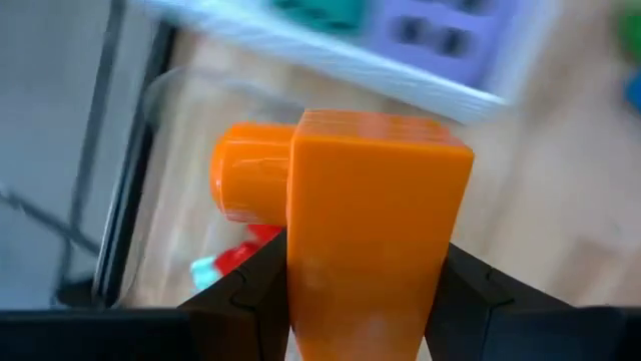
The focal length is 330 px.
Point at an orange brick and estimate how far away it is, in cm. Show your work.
Location: (371, 212)
Edges: (287, 232), (448, 245)
Apparent size = √((448 - 287)² + (245 - 232)²) = 162 px
Actual size ≈ 3.7 cm
Distance = focal length · actual size / apparent size = 330 · 3.7 / 162 = 7.5 cm
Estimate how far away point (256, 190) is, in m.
0.086
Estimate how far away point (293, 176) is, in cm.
7.0
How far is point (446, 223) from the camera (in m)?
0.072
